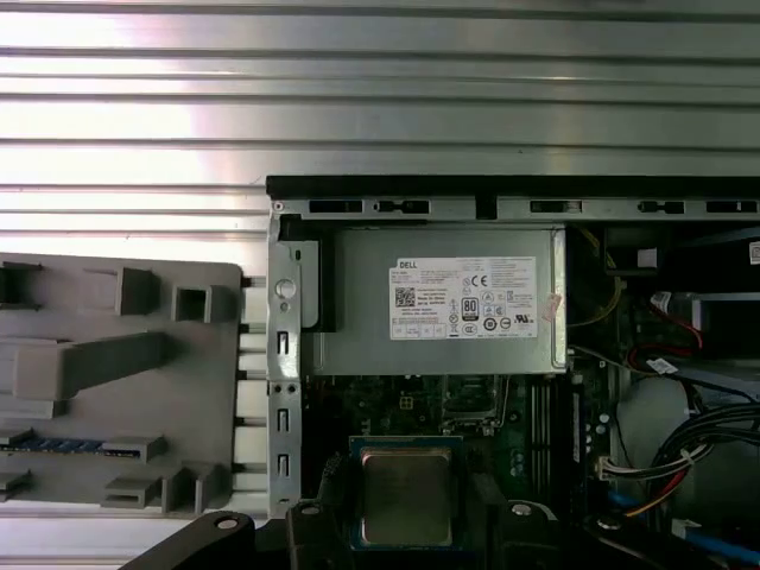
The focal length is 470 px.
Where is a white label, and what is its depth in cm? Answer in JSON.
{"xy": [439, 304], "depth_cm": 24.8}
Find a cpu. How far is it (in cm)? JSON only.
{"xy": [405, 496], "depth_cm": 14.8}
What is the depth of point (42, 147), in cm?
40.4
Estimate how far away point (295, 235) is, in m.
0.23
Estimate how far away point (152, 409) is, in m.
0.39
